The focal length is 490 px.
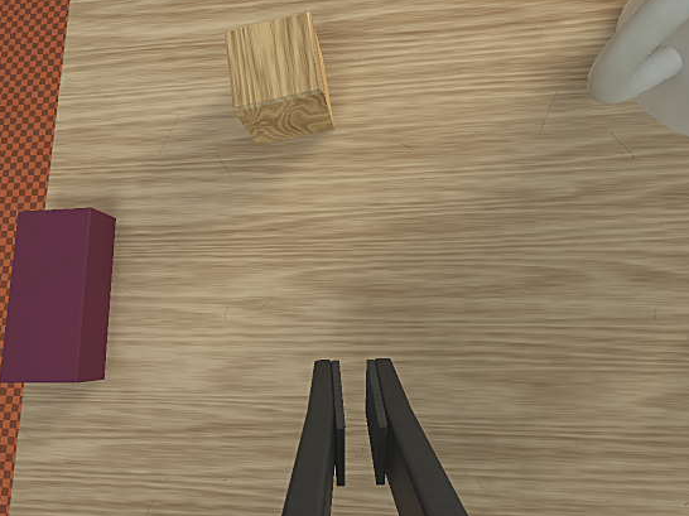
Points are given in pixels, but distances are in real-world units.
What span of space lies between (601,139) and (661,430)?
4.00 inches

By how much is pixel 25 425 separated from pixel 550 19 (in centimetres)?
26.0

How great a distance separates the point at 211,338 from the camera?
0.186 m

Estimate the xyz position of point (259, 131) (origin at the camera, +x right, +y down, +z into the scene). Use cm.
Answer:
(-3.3, -4.8, 18.5)

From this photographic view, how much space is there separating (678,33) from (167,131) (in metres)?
0.184

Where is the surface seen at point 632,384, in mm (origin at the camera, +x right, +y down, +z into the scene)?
(96, 42, 169)

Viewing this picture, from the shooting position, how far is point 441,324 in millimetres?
178

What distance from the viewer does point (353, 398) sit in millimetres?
177

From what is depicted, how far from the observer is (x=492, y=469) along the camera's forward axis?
0.553 ft

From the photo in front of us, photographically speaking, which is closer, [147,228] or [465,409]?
[465,409]

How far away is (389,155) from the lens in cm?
19.1

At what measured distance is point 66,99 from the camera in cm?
21.1

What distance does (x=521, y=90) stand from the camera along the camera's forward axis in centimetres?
18.9

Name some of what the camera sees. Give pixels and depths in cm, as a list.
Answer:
- block [279,78]: 16.6 cm

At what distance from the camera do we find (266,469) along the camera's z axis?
0.176 metres

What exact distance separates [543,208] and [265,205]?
4.10 inches
